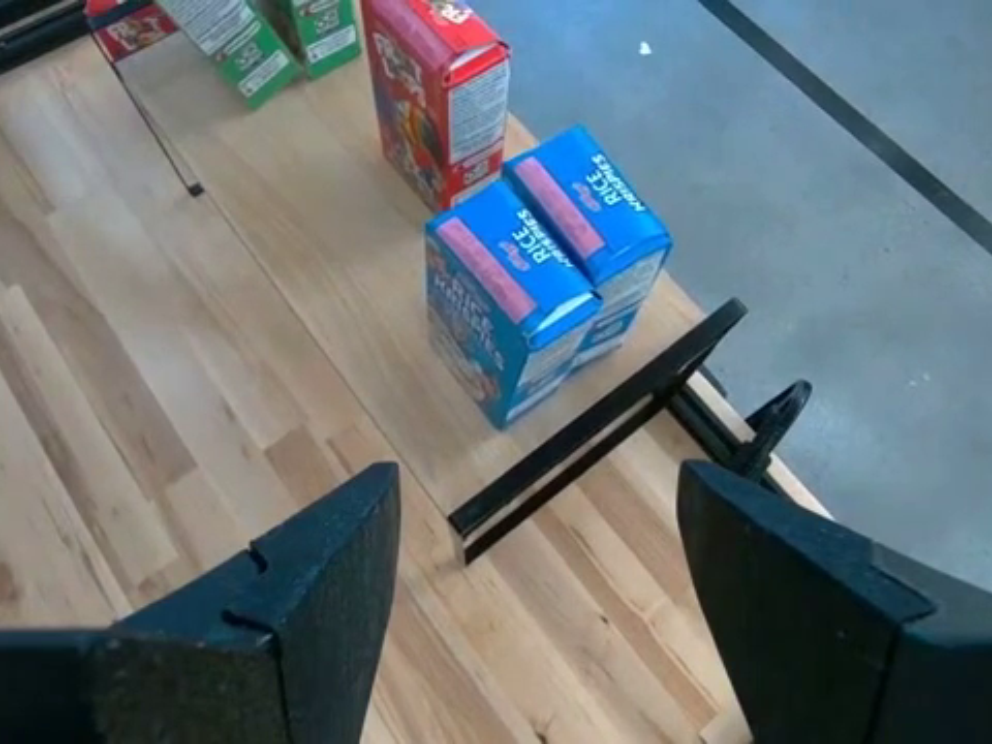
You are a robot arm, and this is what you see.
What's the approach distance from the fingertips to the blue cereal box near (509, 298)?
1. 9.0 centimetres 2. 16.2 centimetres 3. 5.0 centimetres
2. 16.2 centimetres

